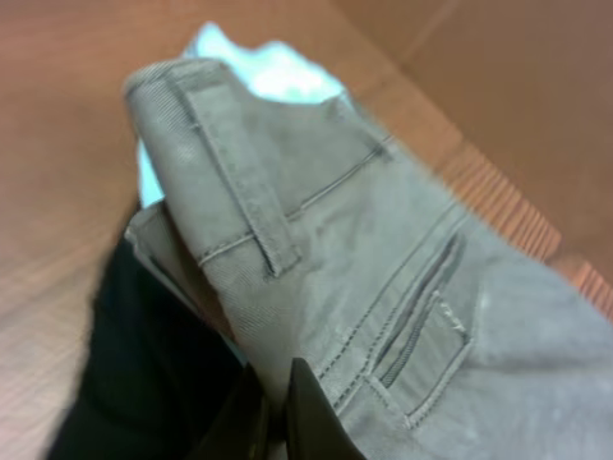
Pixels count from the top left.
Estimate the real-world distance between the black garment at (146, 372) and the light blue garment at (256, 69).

21.4 cm

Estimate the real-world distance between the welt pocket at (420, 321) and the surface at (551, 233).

22.1 cm

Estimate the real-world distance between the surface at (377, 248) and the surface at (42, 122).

20.3 cm

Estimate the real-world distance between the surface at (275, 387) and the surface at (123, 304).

13.9 cm

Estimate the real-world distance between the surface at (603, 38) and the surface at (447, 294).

21.9 cm

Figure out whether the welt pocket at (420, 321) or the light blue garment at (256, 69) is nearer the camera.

Going with the welt pocket.

